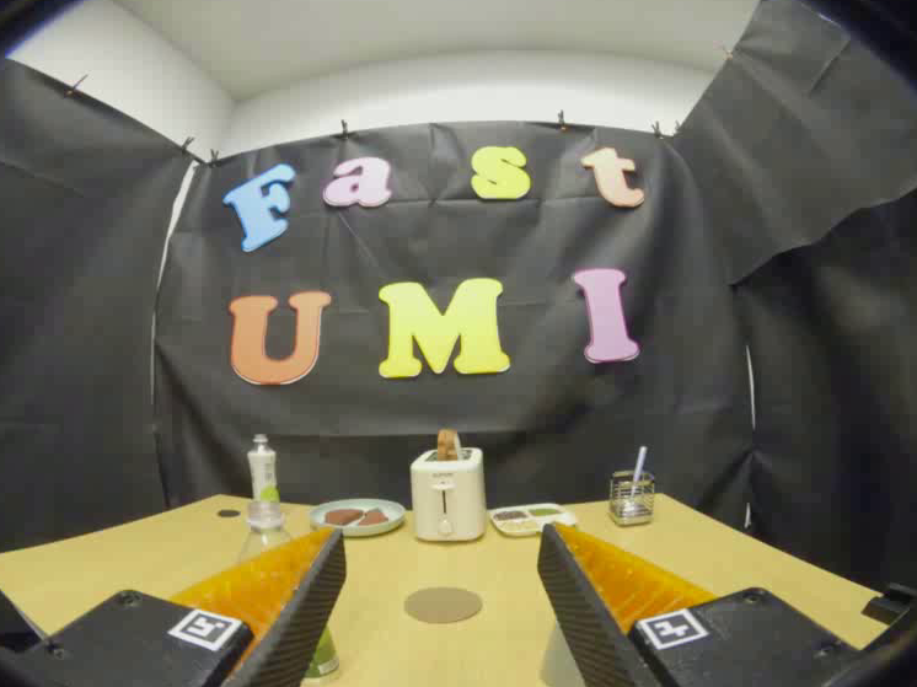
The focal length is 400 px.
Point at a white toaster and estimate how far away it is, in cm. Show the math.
Location: (448, 493)
Edge pixels: (412, 498), (485, 492)
Size in pixels = √((485 - 412)² + (498 - 492)²) = 73 px
True size ≈ 12.3 cm
Distance = focal length × true size / size in pixels = 400 × 12.3 / 73 = 67.4 cm
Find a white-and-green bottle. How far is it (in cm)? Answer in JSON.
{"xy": [262, 468], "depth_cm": 72.6}
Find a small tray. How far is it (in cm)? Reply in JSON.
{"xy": [530, 519], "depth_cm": 68.1}
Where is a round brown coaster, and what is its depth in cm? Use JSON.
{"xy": [444, 605], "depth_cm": 39.8}
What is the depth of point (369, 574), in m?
0.489
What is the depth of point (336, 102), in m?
1.220
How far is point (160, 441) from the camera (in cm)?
92.0
